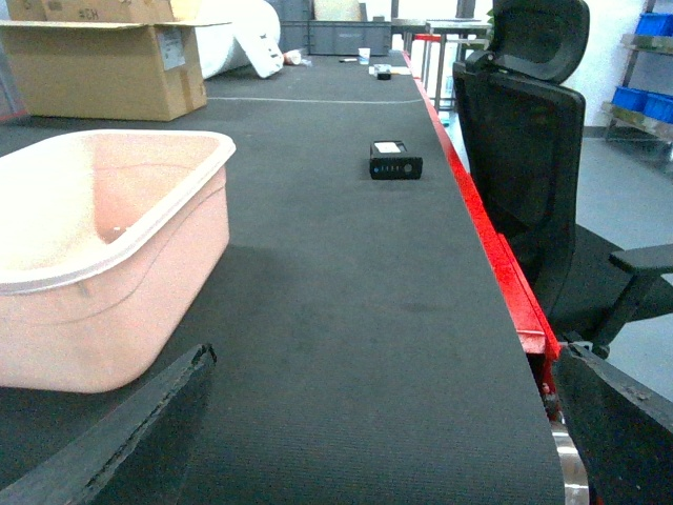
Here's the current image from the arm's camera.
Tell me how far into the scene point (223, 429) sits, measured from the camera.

33.9 centimetres.

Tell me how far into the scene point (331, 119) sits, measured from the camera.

125.9 centimetres.

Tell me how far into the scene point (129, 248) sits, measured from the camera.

29.1 centimetres.

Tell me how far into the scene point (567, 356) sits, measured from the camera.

9.4 centimetres.

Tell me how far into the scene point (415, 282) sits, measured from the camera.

51.1 centimetres.

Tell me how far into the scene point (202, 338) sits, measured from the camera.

42.3 centimetres.

